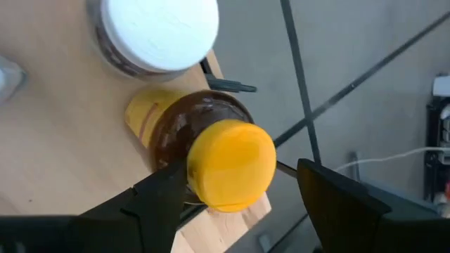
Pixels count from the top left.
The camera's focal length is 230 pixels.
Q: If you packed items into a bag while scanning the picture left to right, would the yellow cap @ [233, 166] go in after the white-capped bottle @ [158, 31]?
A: yes
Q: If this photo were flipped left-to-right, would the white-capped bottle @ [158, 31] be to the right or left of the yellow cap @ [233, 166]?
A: right
